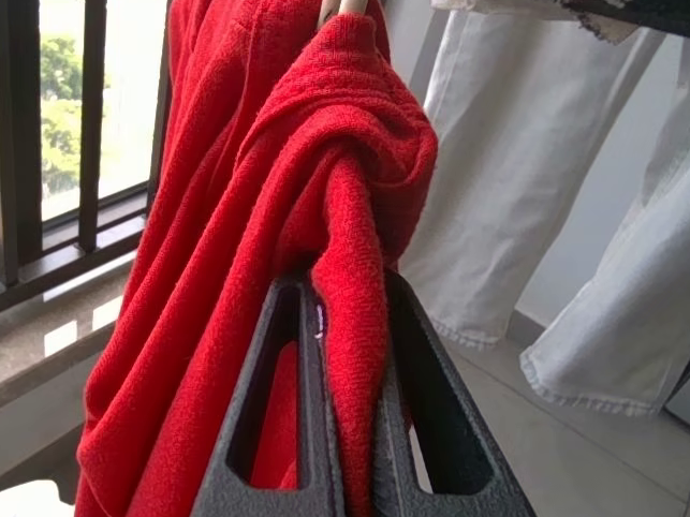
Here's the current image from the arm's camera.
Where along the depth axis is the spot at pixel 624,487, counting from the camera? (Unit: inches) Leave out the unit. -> 52.6
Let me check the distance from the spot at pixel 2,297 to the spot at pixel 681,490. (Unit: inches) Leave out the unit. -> 49.5
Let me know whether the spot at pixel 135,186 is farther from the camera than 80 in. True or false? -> False
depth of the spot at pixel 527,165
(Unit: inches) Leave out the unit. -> 32.8
